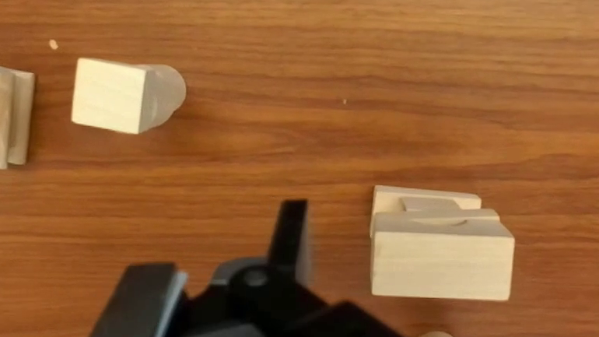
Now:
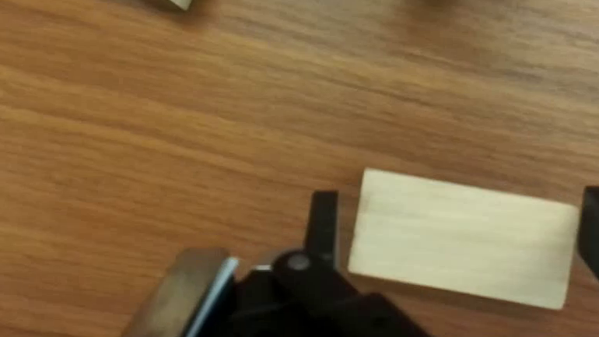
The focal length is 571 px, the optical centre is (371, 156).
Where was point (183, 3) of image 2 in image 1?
[20, 161]
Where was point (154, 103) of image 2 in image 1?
[23, 217]
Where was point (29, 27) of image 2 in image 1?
out of view
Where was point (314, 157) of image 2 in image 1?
[120, 227]
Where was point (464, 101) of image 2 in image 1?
[193, 180]
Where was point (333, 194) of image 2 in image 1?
on the gripper
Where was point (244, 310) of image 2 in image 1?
on the gripper
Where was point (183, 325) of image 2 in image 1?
on the gripper
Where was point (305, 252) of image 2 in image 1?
on the gripper
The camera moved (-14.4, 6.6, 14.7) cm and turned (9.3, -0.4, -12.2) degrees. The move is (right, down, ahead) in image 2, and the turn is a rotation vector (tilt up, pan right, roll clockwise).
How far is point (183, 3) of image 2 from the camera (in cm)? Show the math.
Match in image 1: (20, 161)
Lens distortion: small
Corrected for the turn = (20, 161) rotated by (-9.3, 0.4, 12.2) degrees = (21, 179)
Shift in y = 179 - 3 = 176 px
Pixels from centre = 179 - 156 = 23 px
Depth = (focal length · move down - pixels from centre · move ahead) / shift = (571 · 6.6 - 23 · 14.7) / 176 = (3768.6 - 338.1) / 176 = 3430.5 / 176 = 19.5 cm
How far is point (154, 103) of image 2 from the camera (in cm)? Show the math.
Match in image 1: (23, 217)
Lens distortion: small
Corrected for the turn = (23, 217) rotated by (-9.3, 0.4, 12.2) degrees = (6, 235)
Shift in x = 6 - 154 = -148 px
Pixels from centre = 6 - 371 = -365 px
Depth = (focal length · move right - pixels from centre · move ahead) / shift = (571 · (-14.4) - (-365) · 14.7) / (-148) = (-8222.4 - (-5365.5)) / (-148) = -2856.9 / (-148) = 19.3 cm
